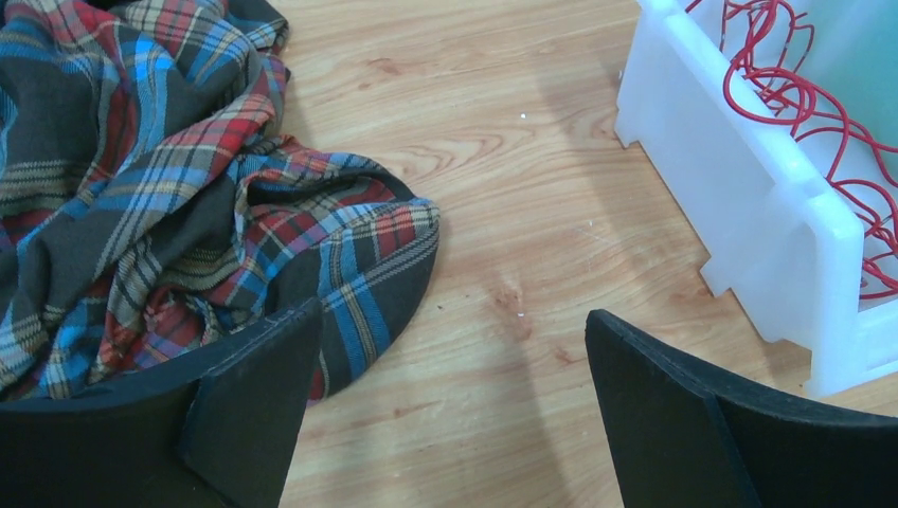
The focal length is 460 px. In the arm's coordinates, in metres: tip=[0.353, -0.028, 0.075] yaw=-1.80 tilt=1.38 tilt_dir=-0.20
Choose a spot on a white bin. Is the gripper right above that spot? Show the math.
White bin: pixel (774, 222)
Where the gripper would land: (474, 367)
Offset right in the picture ≈ 0.108 m
Offset up in the picture ≈ 0.030 m
Picture right, in the arm's axes = (cos(yaw), sin(yaw)) = (cos(-1.80), sin(-1.80)) = (-0.227, -0.974)
Picture up, in the arm's axes = (-sin(yaw), cos(yaw)) = (0.974, -0.227)
Move = offset right · picture right + offset up · picture up = 0.108 · (-0.227, -0.974) + 0.030 · (0.974, -0.227) = (0.005, -0.112) m
New position = tip + move = (0.353, -0.028) + (0.005, -0.112) = (0.358, -0.140) m
Distance to move = √(0.005² + (-0.112)²) = 0.112 m
Lined up (within 0.02 m)? 0.112 ≥ 0.02, so no
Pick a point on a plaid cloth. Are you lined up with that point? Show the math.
Plaid cloth: pixel (185, 222)
Where the gripper would land: (474, 367)
Offset right in the picture ≈ -0.112 m
Offset up in the picture ≈ 0.043 m
Picture right, in the arm's axes = (cos(yaw), sin(yaw)) = (cos(-1.80), sin(-1.80)) = (-0.227, -0.974)
Picture up, in the arm's axes = (-sin(yaw), cos(yaw)) = (0.974, -0.227)
Move = offset right · picture right + offset up · picture up = -0.112 · (-0.227, -0.974) + 0.043 · (0.974, -0.227) = (0.067, 0.099) m
New position = tip + move = (0.353, -0.028) + (0.067, 0.099) = (0.420, 0.071) m
Distance to move = √(0.067² + 0.099²) = 0.120 m
Lined up (within 0.02 m)? 0.120 ≥ 0.02, so no
